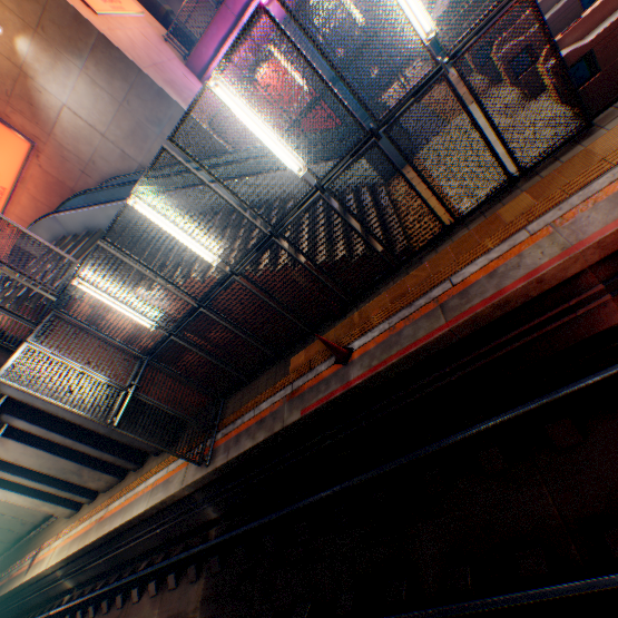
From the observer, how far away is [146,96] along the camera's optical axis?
13.2 meters

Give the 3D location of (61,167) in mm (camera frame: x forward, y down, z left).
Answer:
(14850, -5811, 10189)

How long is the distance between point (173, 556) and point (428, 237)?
11024 millimetres

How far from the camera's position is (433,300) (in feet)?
21.0

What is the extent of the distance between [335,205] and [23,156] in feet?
43.8

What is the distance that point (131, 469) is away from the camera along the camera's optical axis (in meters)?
12.5

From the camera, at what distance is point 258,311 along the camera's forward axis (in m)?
8.35

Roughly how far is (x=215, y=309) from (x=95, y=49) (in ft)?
35.5

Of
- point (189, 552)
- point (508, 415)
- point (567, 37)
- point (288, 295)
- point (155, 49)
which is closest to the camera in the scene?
point (508, 415)

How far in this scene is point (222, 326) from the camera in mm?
9026

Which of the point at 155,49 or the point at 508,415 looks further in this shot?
the point at 155,49

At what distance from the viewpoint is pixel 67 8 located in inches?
462

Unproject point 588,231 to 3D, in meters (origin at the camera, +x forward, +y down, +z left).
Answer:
(4.93, -1.07, -3.85)

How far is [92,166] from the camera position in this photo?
14.8 m

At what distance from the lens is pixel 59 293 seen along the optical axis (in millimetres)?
8098

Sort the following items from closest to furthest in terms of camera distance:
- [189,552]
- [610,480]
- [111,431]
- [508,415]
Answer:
[610,480] → [508,415] → [189,552] → [111,431]

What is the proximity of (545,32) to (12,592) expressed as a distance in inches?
1050

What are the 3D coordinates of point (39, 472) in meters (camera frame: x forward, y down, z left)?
(13.36, 6.21, 10.20)

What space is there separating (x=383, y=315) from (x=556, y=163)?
390 cm

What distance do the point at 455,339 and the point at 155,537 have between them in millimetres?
11089

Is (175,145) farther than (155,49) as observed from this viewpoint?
No

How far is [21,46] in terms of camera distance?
40.5 ft

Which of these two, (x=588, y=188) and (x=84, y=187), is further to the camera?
(x=84, y=187)
